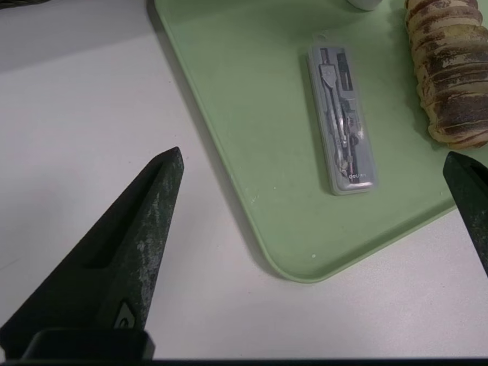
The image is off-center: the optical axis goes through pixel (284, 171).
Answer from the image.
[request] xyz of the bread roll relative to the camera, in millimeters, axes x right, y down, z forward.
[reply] (136, -84, 278)
